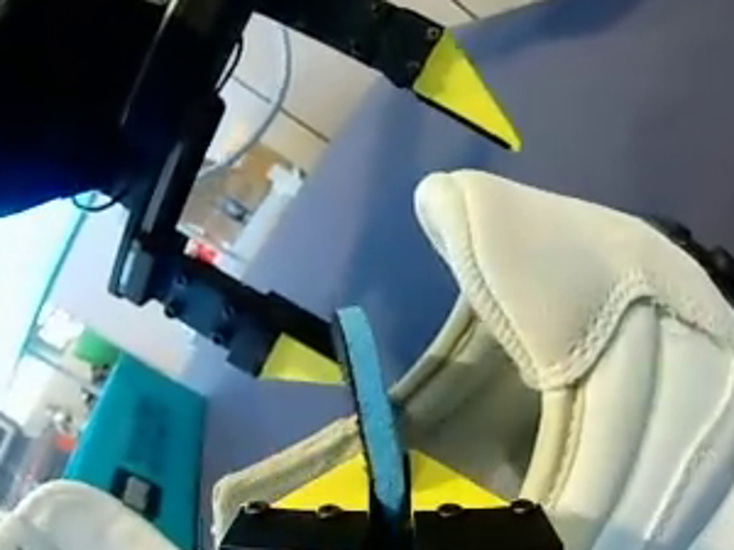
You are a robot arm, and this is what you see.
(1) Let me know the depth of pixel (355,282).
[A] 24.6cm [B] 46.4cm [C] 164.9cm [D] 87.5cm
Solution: [B]
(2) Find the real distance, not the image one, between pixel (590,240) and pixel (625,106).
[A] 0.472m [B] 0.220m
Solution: [B]
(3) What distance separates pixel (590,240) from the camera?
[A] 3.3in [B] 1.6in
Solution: [A]
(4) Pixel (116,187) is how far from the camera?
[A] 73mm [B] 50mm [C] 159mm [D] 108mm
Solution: [C]
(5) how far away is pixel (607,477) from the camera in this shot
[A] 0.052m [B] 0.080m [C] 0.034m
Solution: [B]
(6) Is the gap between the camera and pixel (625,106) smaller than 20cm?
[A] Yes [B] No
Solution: [B]
